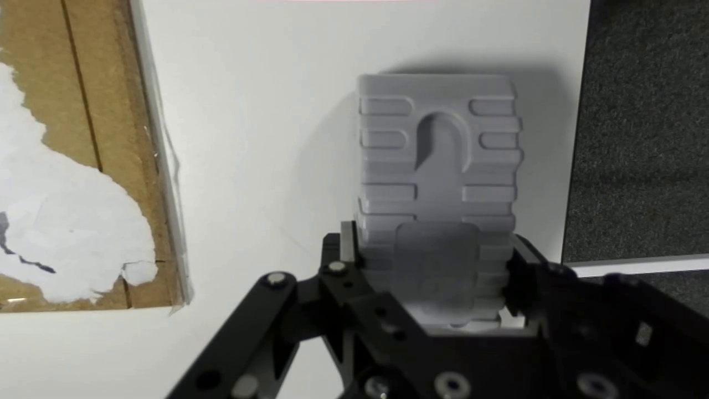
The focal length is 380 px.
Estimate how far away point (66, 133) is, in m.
0.17
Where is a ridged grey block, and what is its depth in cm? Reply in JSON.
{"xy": [439, 122], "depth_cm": 13.4}
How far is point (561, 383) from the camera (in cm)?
7.1
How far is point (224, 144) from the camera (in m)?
0.18
